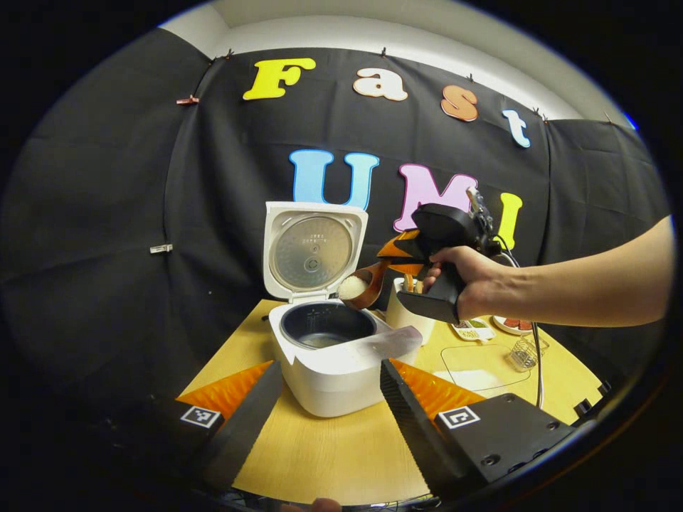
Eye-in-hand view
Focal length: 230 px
In camera coordinates, the spot at pixel 168,233 has a depth of 0.706 metres.
The photo places the spot at pixel 314,274 at a depth of 0.535 metres.
The direct distance between the spot at pixel 168,233 and the spot at pixel 309,236 works out to 0.655 metres.
Between the spot at pixel 265,155 and the spot at pixel 351,417, the one that lies farther from the camera is the spot at pixel 265,155.
